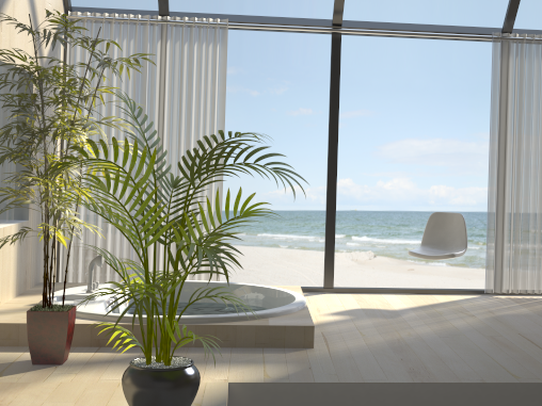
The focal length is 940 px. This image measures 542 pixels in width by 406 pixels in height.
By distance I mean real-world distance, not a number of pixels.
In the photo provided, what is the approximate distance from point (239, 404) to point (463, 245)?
3.08 meters

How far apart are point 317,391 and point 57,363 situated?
1306mm

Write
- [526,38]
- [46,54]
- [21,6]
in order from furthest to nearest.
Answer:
[526,38] > [46,54] > [21,6]

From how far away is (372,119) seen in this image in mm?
17639

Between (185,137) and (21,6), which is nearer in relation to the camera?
(21,6)

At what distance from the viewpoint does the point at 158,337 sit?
17.3 ft

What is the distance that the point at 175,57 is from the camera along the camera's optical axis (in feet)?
23.8

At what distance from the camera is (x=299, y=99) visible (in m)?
17.6

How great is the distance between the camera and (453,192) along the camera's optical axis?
57.4 ft

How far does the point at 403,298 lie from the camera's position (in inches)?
284

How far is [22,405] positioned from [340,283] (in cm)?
1396

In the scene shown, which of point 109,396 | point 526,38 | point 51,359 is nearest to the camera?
point 109,396

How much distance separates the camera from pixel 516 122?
737 centimetres

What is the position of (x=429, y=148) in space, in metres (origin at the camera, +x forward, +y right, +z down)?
(17.55, 2.98, -1.02)

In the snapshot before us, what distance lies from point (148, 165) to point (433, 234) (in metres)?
3.96

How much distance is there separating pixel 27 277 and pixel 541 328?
11.1 ft

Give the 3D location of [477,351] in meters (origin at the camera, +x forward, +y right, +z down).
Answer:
(5.25, 1.16, 0.83)

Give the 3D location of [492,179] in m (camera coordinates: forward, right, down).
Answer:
(7.35, 1.75, -0.18)

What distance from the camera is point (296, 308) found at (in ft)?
18.9

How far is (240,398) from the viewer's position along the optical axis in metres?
4.47

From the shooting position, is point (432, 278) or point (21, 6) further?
point (432, 278)

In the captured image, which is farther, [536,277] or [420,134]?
[420,134]

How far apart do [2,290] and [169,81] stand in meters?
2.20
